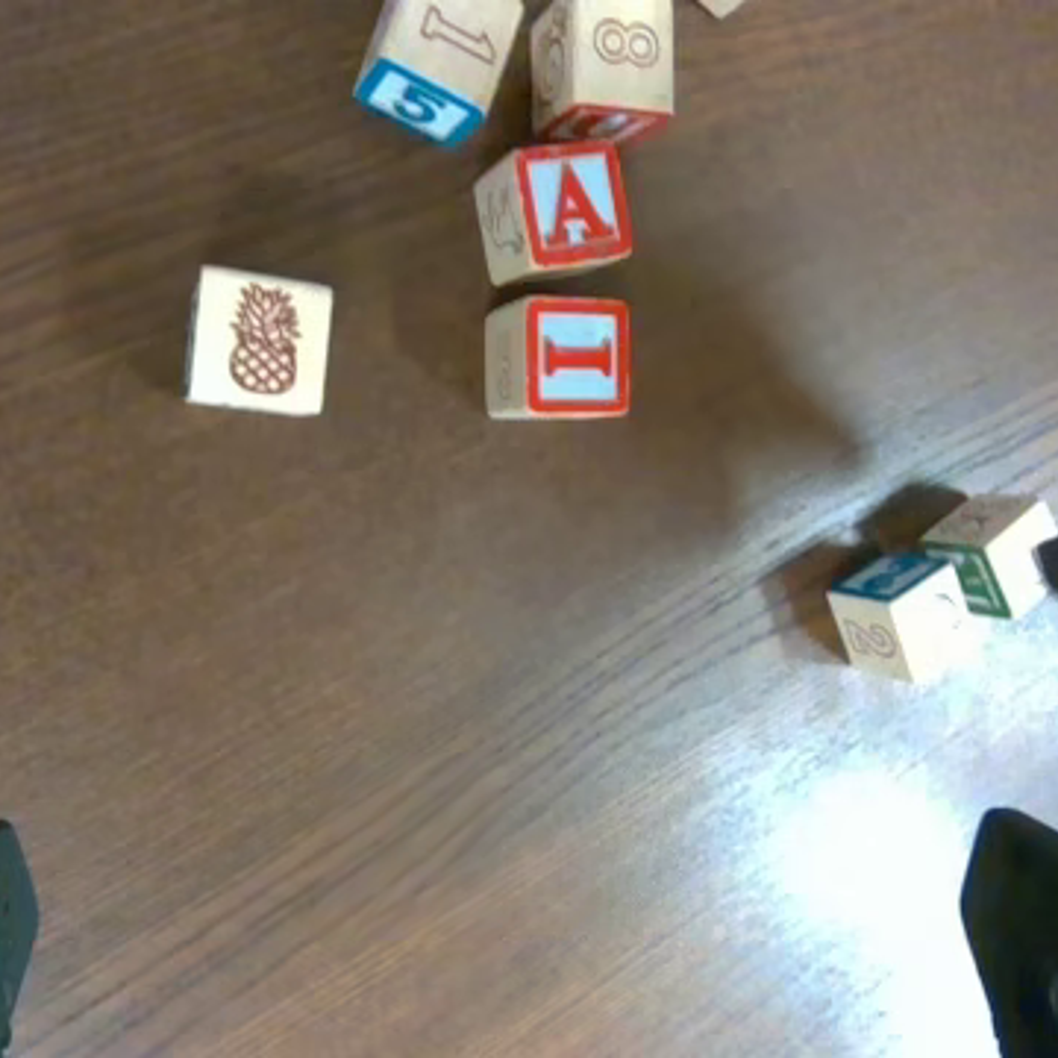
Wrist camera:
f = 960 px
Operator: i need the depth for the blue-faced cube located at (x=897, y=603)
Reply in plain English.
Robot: In camera coordinates, the blue-faced cube located at (x=897, y=603) has a depth of 29.4 cm.
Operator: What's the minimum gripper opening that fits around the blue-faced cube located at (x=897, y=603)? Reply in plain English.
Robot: The true width of the blue-faced cube located at (x=897, y=603) is 4.0 cm.
